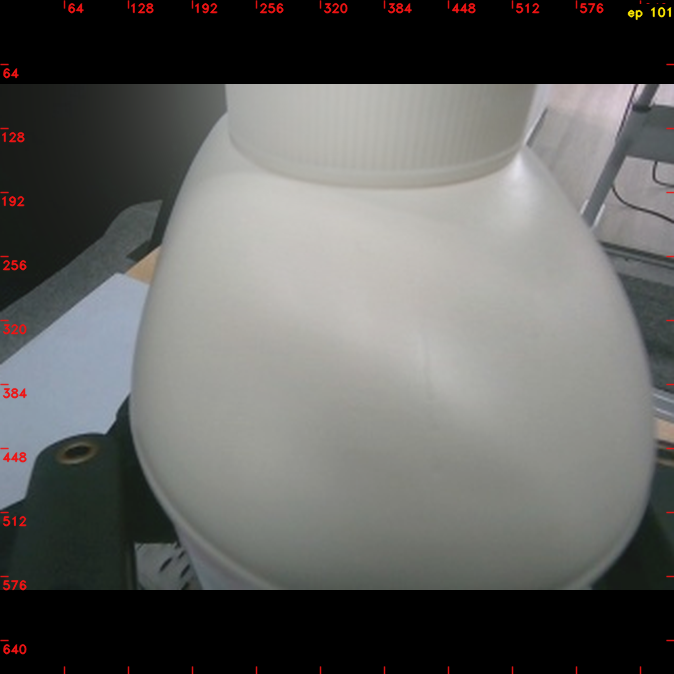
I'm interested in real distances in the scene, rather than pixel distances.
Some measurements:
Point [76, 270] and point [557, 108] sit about 2.2 metres from each other.
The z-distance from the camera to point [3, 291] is 1.3 metres.
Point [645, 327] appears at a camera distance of 1.3 metres.
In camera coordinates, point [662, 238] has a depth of 1.5 metres.
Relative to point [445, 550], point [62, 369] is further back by 0.3 metres.
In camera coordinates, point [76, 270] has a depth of 1.4 metres.
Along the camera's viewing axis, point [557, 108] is 2.2 metres out.
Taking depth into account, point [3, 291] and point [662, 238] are 2.0 metres apart.
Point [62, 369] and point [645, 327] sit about 1.4 metres from each other.
